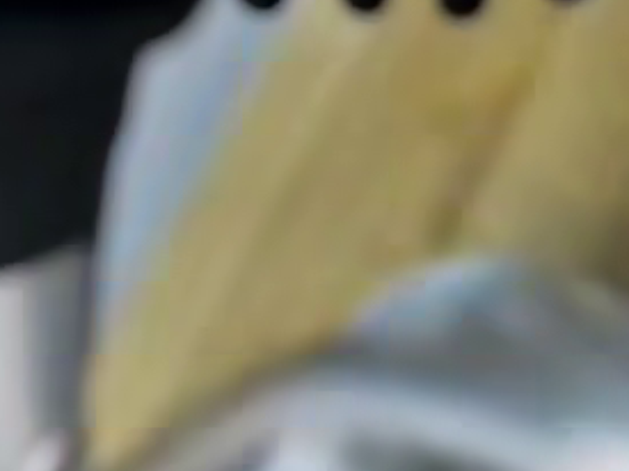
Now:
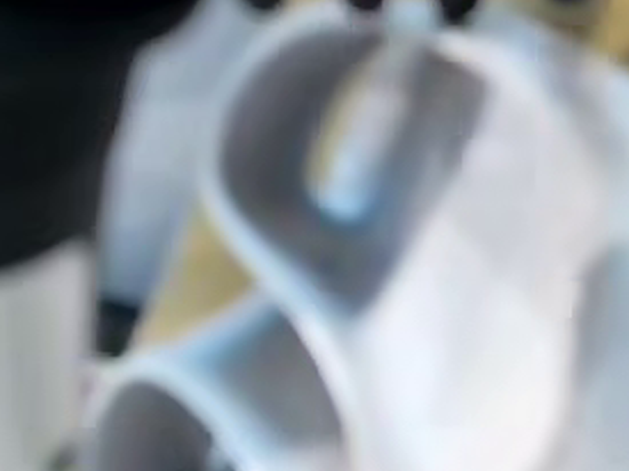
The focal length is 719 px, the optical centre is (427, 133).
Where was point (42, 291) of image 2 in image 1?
on the gripper
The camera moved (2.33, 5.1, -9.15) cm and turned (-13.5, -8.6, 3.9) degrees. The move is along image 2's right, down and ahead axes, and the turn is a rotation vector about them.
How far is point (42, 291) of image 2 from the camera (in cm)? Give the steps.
Same point in image 1: it moves with the camera, so can't triangulate
Depth by eye ~ 7.9 cm
